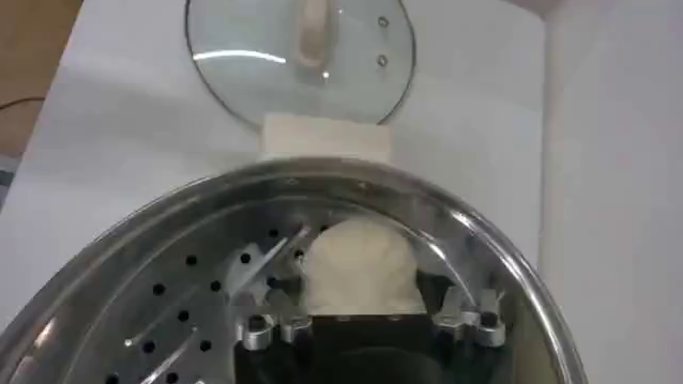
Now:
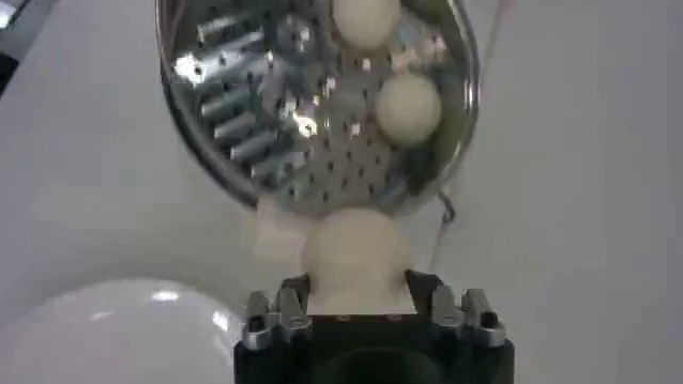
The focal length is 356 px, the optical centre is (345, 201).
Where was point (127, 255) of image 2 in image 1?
out of view
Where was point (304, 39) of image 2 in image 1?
hidden
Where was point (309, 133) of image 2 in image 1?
out of view
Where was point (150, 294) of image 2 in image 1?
out of view
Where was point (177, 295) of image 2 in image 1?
out of view
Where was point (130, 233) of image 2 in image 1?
out of view
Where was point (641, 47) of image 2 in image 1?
out of view
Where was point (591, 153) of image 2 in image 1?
out of view
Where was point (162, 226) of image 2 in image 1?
out of view
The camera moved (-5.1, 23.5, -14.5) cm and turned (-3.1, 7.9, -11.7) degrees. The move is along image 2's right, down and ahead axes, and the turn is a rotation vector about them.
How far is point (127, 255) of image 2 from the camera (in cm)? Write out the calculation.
In image 1: out of view, so can't triangulate
Depth by eye ≈ 41.4 cm
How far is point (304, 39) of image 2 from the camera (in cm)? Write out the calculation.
In image 1: hidden, so can't triangulate
Depth by eye ≈ 35.7 cm
